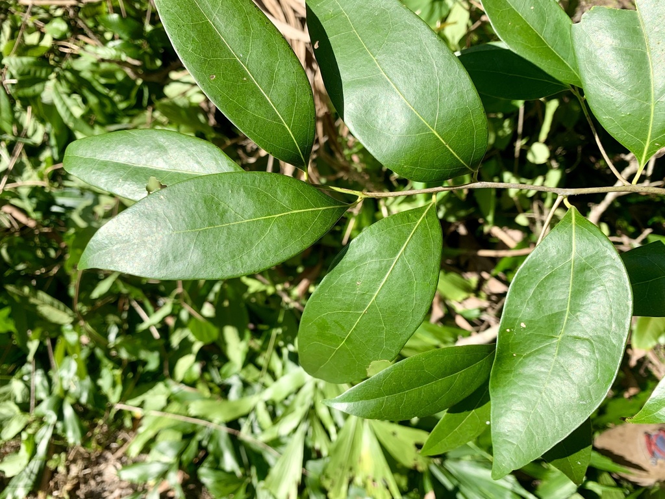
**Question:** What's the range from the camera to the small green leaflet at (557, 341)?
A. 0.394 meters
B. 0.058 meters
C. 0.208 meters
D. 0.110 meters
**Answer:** C

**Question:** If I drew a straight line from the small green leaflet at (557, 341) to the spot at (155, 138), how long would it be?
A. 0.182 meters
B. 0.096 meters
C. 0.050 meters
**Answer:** A

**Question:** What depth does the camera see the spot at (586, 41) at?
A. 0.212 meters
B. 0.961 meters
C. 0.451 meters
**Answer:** A

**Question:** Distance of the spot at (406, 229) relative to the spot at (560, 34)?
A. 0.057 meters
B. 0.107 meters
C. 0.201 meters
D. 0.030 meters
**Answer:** B

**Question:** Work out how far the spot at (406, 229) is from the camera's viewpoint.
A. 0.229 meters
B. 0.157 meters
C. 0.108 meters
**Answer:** A

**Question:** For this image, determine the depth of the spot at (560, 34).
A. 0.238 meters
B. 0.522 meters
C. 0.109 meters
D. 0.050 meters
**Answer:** A

